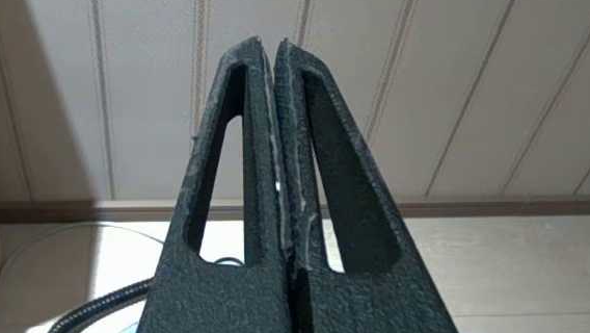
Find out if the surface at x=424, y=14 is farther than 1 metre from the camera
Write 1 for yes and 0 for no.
0

